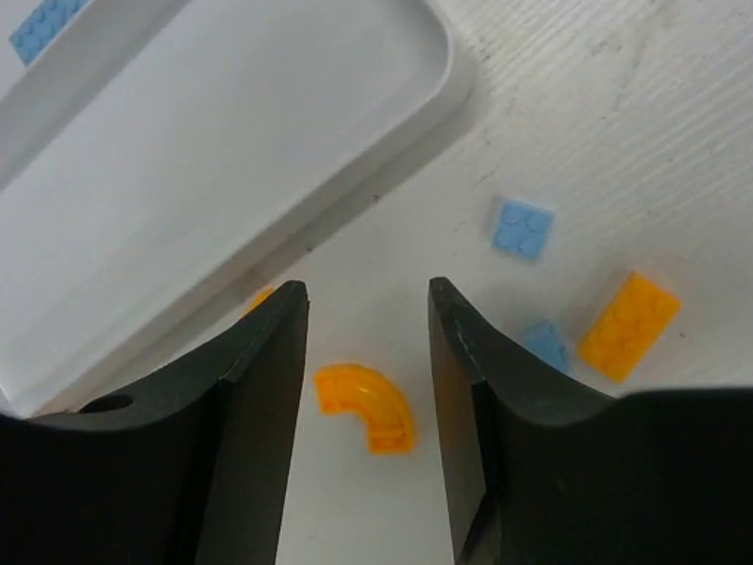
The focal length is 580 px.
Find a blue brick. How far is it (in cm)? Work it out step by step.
Position in the image: (523, 226)
Endpoints: (496, 222), (547, 238)
Size in pixels = sqrt((547 - 496)^2 + (238 - 222)^2) = 53 px
Physical size ≈ 1.7 cm
Depth = focal length * physical size / size in pixels = 580 * 1.7 / 53 = 18.6 cm
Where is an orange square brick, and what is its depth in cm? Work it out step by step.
Position in the image: (640, 311)
Endpoints: (597, 368), (658, 287)
Size in pixels = sqrt((658 - 597)^2 + (368 - 287)^2) = 101 px
Physical size ≈ 3.1 cm
Depth = focal length * physical size / size in pixels = 580 * 3.1 / 101 = 17.8 cm
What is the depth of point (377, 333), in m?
0.213
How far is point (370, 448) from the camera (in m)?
0.213
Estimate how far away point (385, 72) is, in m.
0.201
